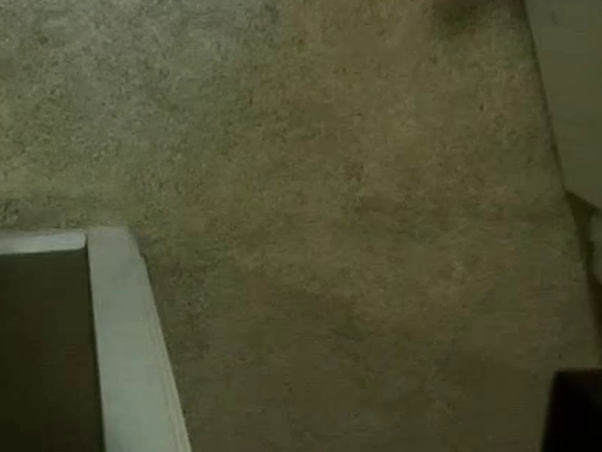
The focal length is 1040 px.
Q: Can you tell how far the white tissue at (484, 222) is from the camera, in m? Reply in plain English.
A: I don't see any white tissue in this image.
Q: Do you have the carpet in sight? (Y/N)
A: Y
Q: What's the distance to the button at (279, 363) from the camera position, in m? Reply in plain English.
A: This image doesn't seem to have a button in it.
